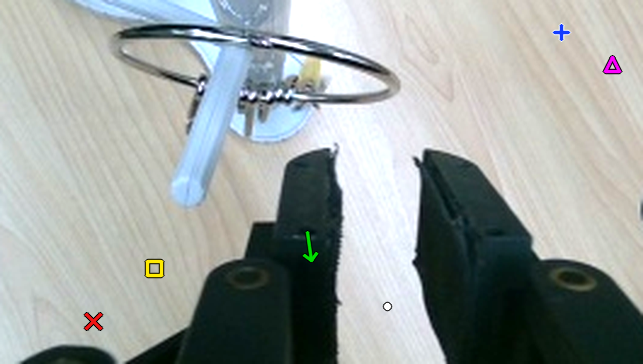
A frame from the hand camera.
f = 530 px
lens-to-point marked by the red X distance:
31.4 centimeters
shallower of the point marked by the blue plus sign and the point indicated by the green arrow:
the point indicated by the green arrow
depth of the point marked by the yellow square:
31.7 centimeters
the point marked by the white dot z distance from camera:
33.0 centimeters
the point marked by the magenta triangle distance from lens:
33.8 centimeters
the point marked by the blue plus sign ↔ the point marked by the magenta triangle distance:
4.0 centimeters
